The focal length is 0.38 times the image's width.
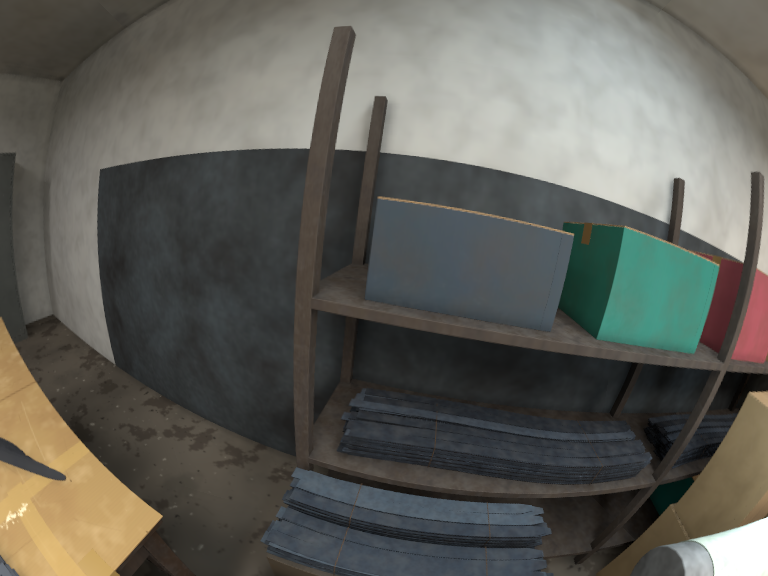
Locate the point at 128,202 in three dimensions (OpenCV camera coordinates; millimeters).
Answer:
(-1502, -503, 1216)

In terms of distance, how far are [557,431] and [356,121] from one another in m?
1.288

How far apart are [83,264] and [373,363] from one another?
2.424m

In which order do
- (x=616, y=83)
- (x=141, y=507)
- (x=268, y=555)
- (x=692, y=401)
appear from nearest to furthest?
(x=141, y=507)
(x=268, y=555)
(x=616, y=83)
(x=692, y=401)

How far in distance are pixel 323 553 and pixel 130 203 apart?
1886 mm

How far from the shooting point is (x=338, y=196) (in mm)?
1012

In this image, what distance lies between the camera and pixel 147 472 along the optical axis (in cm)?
93.2

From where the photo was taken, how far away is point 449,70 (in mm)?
835

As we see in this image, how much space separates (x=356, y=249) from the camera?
99.9cm

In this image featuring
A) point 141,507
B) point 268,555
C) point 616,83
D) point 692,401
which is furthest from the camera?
point 692,401

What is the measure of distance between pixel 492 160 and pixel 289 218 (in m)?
0.770

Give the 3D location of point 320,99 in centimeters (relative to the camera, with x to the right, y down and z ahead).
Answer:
(-12.7, -37.8, 49.7)

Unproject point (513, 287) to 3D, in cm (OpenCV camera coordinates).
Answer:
(26.7, -0.1, 56.7)

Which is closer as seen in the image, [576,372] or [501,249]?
[501,249]

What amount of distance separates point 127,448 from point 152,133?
1736mm

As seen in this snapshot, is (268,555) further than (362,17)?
No

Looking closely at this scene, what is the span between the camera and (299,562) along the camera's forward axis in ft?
1.541

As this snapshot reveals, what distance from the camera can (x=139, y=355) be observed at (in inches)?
58.07

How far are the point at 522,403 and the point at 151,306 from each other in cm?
198.3

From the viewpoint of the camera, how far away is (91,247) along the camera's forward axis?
1.390m

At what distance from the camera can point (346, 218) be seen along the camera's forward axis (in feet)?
3.366

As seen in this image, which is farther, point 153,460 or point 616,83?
point 153,460

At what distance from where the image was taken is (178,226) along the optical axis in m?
1.173
